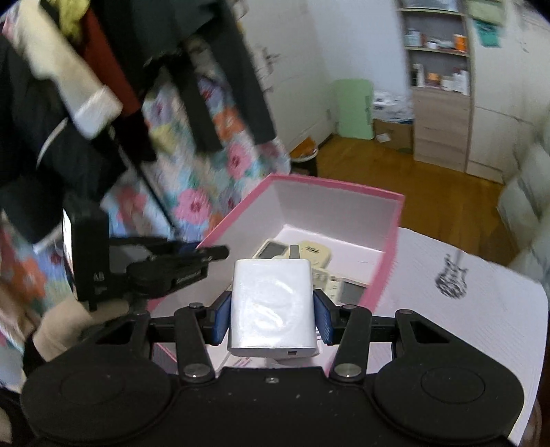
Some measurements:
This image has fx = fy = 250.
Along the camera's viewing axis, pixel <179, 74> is 84 cm out.
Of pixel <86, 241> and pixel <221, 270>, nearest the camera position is pixel <86, 241>.
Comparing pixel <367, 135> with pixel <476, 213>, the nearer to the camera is pixel <476, 213>.
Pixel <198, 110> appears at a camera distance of 93 cm.
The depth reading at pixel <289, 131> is 190 cm.
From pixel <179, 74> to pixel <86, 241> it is 100 cm.
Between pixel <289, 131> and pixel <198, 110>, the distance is 112 cm.
